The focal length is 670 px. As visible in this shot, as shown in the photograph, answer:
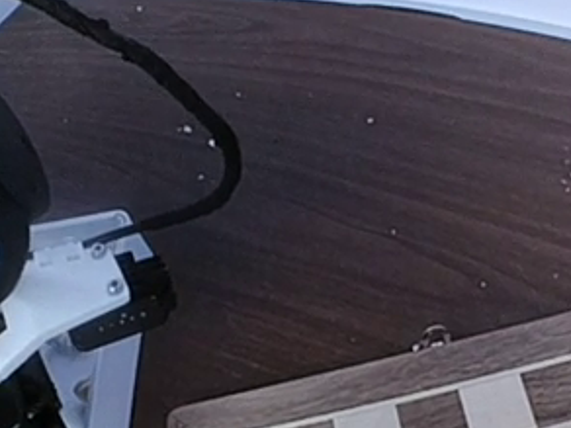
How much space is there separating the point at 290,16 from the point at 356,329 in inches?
12.46

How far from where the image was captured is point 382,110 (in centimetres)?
46.2

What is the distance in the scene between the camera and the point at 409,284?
36.7cm

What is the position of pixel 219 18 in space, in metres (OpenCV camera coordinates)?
(-0.062, -0.179, 0.592)

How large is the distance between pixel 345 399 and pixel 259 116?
24.6cm

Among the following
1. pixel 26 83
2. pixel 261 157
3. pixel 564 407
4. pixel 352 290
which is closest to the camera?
pixel 564 407

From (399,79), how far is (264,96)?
0.333 feet

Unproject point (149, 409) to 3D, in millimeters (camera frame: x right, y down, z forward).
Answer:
(-78, 107, 358)

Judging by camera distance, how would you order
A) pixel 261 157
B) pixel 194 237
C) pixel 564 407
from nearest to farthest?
pixel 564 407, pixel 194 237, pixel 261 157

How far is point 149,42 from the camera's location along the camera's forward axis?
0.596 metres

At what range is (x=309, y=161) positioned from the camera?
44.7 cm

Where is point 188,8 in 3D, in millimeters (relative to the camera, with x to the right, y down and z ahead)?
(-95, -197, 617)

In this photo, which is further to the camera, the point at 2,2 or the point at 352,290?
the point at 2,2

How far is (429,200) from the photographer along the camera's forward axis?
401mm

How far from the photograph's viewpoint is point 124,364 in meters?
0.363

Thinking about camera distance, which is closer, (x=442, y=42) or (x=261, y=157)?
(x=261, y=157)

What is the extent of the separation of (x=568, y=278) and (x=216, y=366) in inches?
8.02

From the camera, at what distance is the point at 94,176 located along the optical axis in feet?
1.619

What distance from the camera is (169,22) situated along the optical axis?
0.610 meters

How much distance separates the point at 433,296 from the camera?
0.359 meters

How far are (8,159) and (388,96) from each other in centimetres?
31.4

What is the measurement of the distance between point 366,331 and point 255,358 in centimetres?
6.4

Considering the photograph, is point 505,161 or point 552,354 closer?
point 552,354
